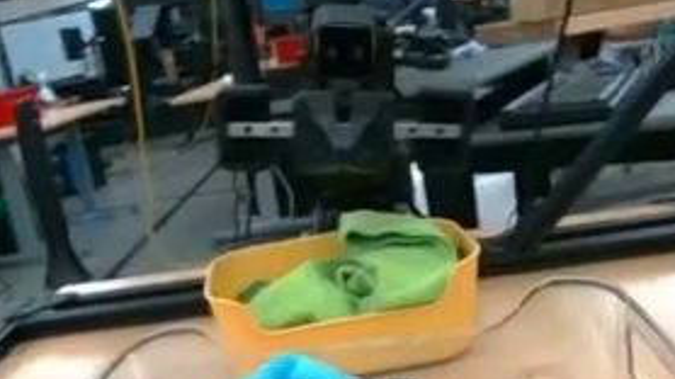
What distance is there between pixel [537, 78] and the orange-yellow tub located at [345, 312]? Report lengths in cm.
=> Roughly 94.5 centimeters
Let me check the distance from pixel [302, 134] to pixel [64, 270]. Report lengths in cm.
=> Roughly 358.5 centimeters
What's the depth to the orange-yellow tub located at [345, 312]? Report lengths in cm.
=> Roughly 57.1 centimeters
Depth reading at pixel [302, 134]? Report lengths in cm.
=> Roughly 58.3 centimeters
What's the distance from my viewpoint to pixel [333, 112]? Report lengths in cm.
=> Roughly 57.4 centimeters
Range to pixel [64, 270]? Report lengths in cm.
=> Roughly 387.8 centimeters
